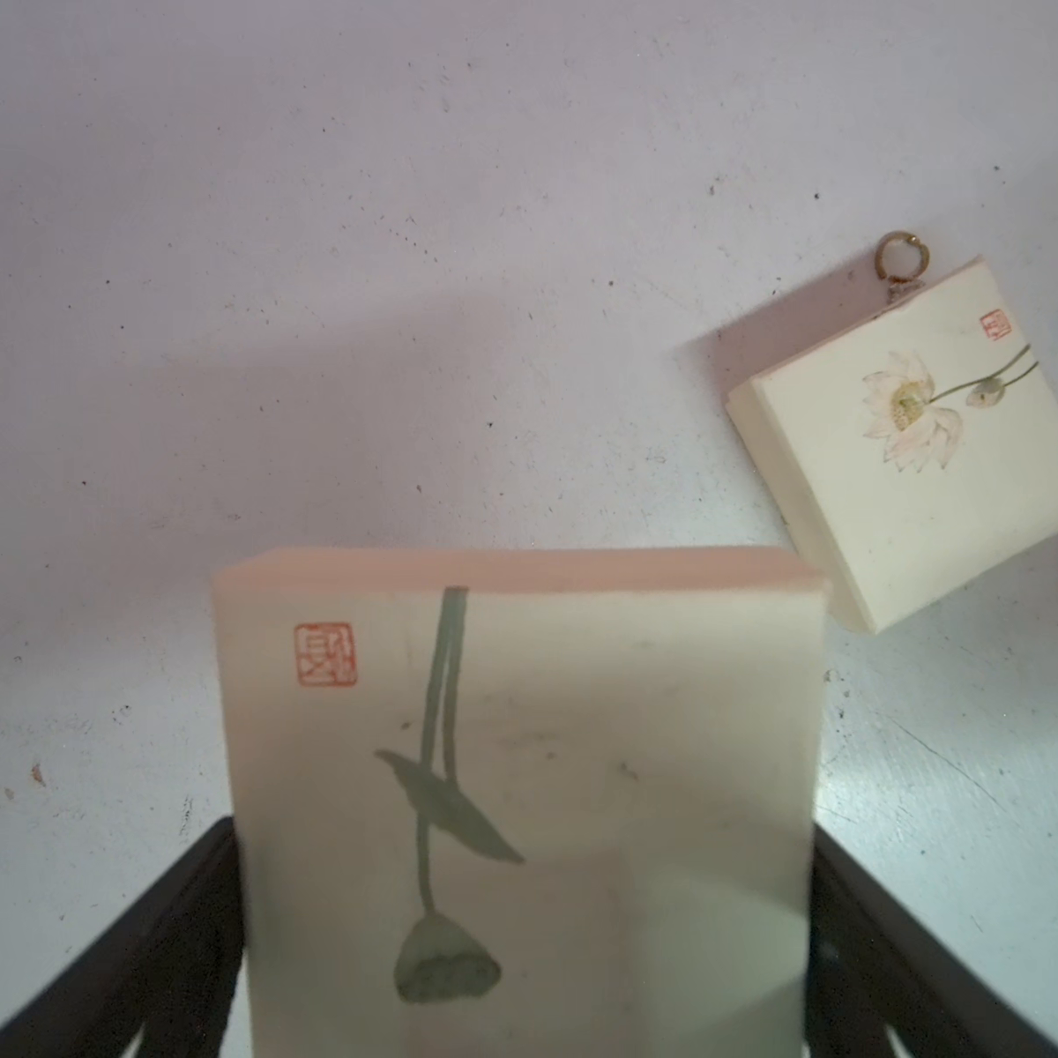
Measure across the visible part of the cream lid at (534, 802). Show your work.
Real size ≈ 8.2 cm
Endpoints: (233, 802), (815, 802)
Size in the image = 815 - 233 = 582 px
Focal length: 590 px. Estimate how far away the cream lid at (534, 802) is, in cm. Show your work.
Distance from the camera = focal length * real size / size in the image = 590 * 8.2 / 582 = 8.3 cm
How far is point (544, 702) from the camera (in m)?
0.079
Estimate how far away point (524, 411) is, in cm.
22.7
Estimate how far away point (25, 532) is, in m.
0.226
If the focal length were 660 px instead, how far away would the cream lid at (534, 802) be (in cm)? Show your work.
Distance from the camera = focal length * real size / size in the image = 660 * 8.2 / 582 = 9.3 cm
